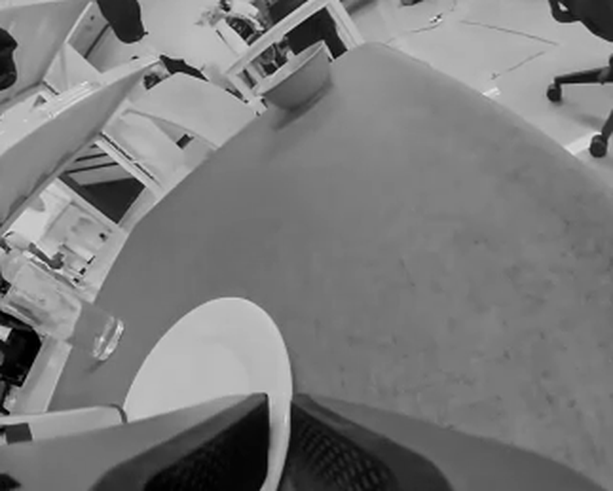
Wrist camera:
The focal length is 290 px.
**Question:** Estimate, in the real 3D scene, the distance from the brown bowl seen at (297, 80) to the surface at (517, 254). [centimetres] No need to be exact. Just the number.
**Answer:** 32

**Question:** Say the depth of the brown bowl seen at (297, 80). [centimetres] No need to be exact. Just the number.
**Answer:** 32

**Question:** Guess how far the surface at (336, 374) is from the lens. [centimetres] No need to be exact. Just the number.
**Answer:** 11

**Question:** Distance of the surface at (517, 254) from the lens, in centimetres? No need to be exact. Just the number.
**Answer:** 10

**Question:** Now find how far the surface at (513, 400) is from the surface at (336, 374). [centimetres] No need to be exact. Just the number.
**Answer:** 7

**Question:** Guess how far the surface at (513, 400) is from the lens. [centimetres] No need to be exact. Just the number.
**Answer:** 7

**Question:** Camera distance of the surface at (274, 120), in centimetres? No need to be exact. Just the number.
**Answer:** 41

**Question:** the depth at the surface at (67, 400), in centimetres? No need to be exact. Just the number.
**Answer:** 28

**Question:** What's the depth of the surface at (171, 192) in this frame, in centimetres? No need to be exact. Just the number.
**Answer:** 56

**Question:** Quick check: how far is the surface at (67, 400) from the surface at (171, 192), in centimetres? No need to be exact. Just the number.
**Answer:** 43

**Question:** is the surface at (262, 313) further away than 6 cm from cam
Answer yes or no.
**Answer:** Yes.

